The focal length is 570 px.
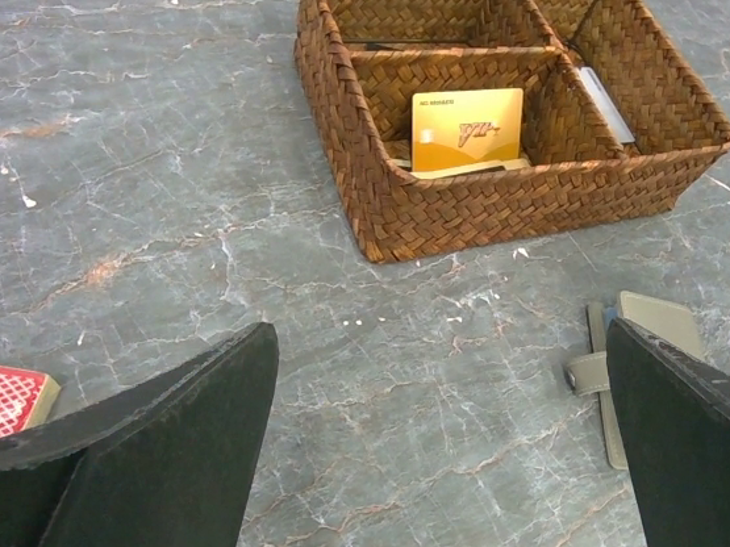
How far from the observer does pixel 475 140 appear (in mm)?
382

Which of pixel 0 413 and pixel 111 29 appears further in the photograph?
pixel 111 29

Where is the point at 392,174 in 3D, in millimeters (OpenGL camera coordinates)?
(14, 49, -281)

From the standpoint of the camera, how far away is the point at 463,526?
0.280 m

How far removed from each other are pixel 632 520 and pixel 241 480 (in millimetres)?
256

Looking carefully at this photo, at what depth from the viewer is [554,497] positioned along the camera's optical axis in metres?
0.295

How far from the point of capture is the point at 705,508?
8.5cm

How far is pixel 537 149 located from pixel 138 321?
28.1cm

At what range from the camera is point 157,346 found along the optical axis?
11.80 inches

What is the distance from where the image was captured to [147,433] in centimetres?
9.3

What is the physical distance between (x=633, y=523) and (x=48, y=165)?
37.8 centimetres

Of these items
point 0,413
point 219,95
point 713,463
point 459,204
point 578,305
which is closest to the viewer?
point 713,463

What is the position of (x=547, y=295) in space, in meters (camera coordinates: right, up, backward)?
(0.119, -0.014, -0.356)

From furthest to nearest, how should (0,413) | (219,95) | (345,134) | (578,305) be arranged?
(219,95), (578,305), (345,134), (0,413)

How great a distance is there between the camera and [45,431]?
0.297ft

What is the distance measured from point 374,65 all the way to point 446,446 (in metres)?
0.215

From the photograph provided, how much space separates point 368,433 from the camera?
296 mm

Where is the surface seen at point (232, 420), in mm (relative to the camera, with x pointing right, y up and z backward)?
(-27, -30, -124)

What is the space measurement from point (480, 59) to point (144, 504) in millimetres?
322

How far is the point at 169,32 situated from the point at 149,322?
215 mm

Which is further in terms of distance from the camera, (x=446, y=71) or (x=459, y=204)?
(x=446, y=71)

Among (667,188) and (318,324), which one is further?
(667,188)

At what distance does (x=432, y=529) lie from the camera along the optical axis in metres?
0.278
